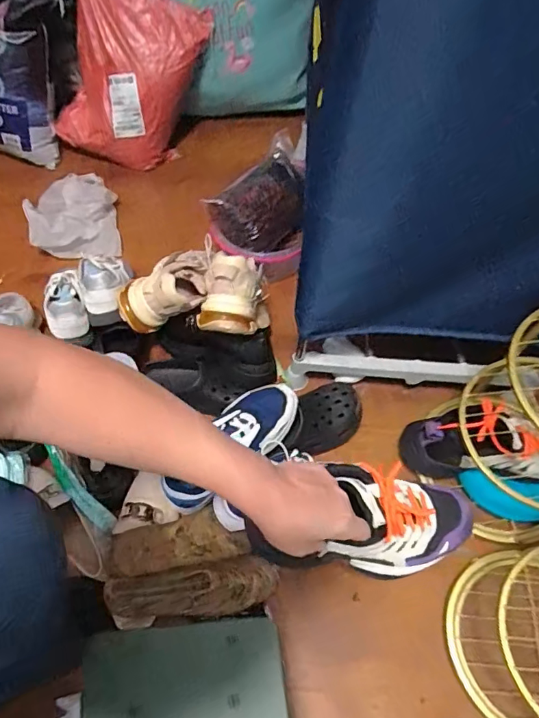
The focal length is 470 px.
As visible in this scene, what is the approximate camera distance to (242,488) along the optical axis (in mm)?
413

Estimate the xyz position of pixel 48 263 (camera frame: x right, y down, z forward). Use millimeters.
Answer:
(-516, -214, 1049)

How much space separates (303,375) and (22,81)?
0.905m

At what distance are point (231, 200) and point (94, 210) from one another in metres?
0.345

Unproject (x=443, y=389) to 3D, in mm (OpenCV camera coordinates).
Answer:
(302, 61, 871)

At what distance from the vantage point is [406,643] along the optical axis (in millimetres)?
690

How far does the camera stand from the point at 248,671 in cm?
44.9

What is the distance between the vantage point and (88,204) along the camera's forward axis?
3.430 feet

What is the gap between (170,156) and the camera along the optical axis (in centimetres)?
118.4

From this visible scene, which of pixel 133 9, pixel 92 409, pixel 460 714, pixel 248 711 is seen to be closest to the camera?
pixel 92 409

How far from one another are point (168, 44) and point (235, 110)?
0.802 ft

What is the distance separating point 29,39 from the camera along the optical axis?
0.991m

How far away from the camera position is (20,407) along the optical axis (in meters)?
0.325

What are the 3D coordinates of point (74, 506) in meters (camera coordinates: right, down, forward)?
(-0.313, 0.237, 0.700)

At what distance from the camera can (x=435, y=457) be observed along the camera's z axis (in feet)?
2.440

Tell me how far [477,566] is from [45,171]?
127.7cm

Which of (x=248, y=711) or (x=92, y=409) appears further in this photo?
(x=248, y=711)

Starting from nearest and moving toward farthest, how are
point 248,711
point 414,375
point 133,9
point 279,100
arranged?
1. point 248,711
2. point 414,375
3. point 133,9
4. point 279,100

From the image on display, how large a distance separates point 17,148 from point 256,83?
1.988ft

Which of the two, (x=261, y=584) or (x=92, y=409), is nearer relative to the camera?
(x=92, y=409)

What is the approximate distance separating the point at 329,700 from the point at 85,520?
0.443 metres

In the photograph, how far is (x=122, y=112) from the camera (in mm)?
1063

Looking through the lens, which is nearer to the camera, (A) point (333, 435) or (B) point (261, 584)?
(B) point (261, 584)
